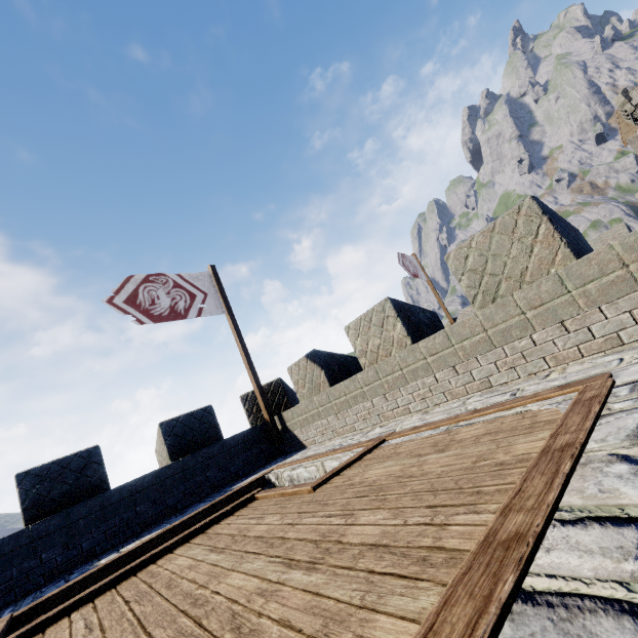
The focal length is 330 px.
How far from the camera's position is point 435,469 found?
2.48 metres

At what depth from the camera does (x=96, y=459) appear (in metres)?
6.89

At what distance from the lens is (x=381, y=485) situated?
2.69 meters

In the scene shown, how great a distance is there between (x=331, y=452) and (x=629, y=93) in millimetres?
70877

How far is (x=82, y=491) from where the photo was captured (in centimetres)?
654

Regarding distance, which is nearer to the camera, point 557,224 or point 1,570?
point 557,224

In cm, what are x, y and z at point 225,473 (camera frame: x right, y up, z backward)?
(-226, -373, -788)

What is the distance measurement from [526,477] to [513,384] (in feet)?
9.74

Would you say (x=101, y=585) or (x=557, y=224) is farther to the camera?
(x=557, y=224)

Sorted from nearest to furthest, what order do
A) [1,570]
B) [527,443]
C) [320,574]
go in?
1. [320,574]
2. [527,443]
3. [1,570]

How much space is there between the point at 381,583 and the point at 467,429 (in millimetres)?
2098

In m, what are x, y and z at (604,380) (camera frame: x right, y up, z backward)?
(2.25, -0.49, -2.60)

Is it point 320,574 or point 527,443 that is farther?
point 527,443

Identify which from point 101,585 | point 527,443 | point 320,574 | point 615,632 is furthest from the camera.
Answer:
point 101,585

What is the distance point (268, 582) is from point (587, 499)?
170cm

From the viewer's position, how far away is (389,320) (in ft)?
19.5

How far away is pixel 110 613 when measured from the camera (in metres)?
2.64

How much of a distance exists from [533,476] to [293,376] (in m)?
7.02

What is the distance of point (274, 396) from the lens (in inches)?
374

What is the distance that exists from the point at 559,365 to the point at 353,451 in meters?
2.84

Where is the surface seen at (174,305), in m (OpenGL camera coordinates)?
(-3.75, 0.34, -8.52)

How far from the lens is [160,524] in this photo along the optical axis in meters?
6.54

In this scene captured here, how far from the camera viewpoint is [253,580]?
203cm
